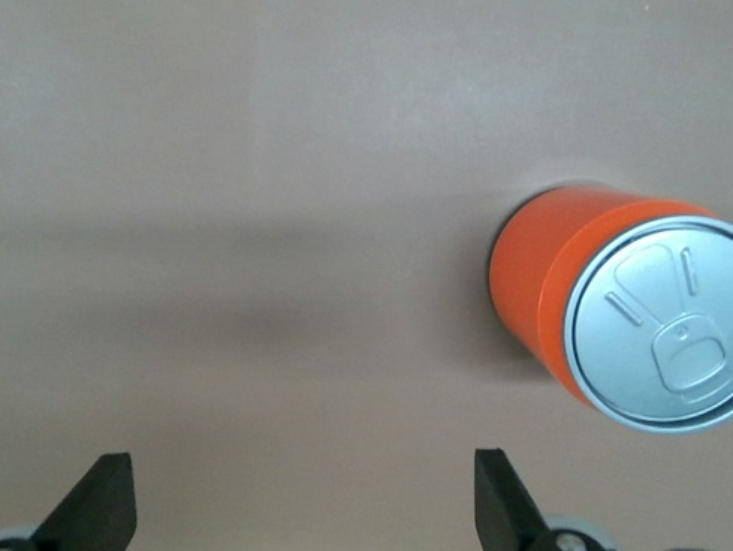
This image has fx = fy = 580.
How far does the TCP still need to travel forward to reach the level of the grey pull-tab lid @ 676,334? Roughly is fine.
0.25m

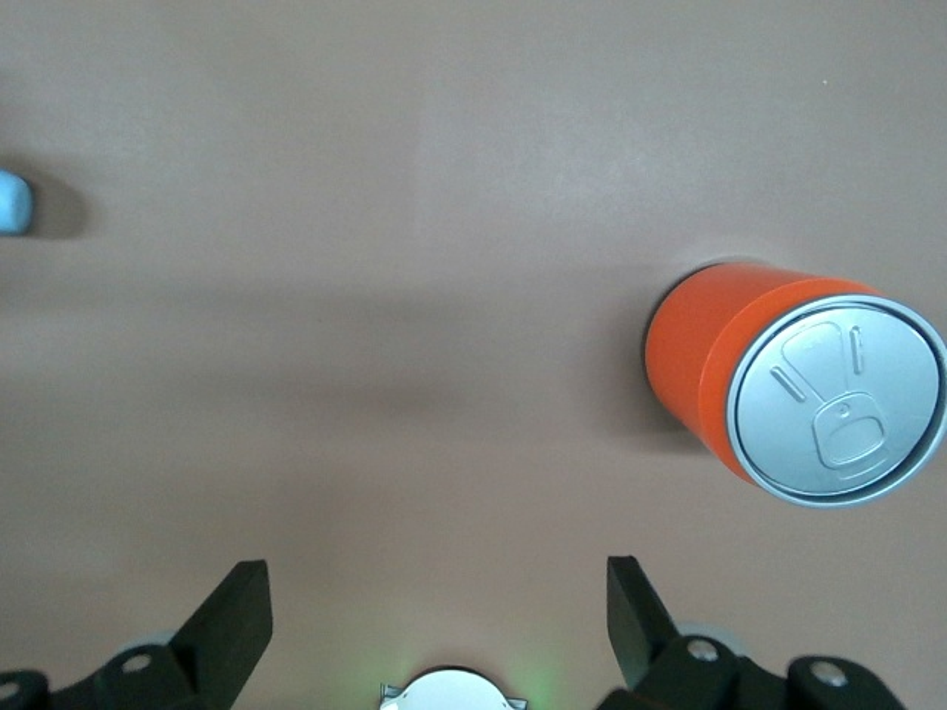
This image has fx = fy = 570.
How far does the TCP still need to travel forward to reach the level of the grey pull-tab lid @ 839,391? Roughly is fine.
0.25m

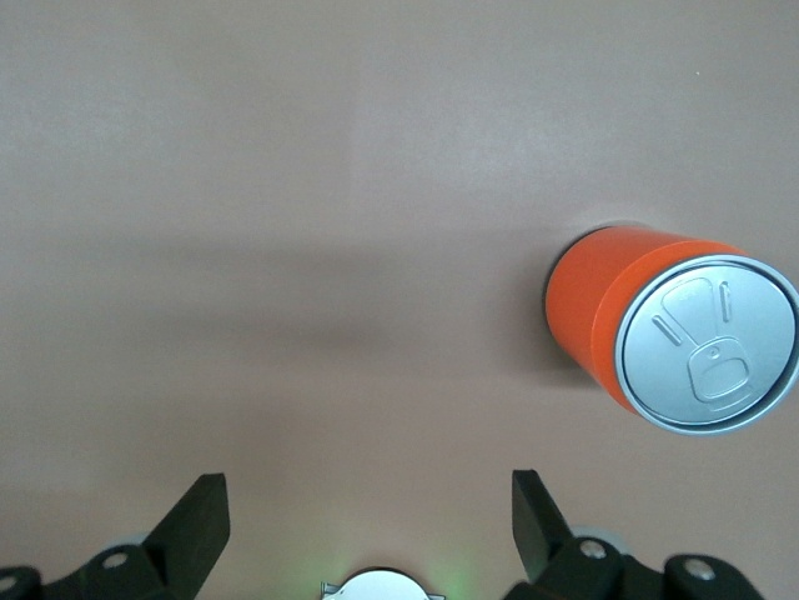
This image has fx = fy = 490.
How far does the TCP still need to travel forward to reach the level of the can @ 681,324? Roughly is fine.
0.25m

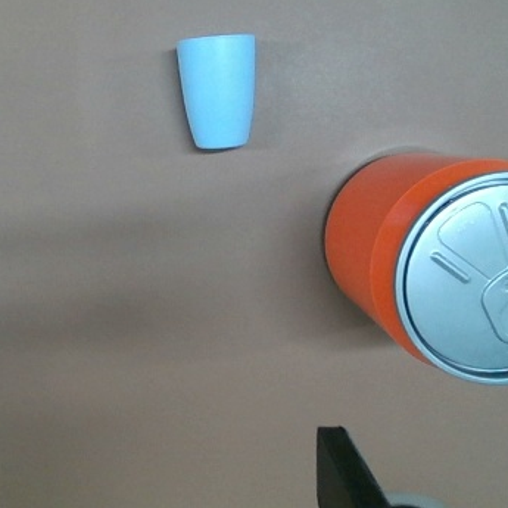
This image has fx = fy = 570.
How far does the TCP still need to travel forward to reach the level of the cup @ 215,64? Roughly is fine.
0.40m

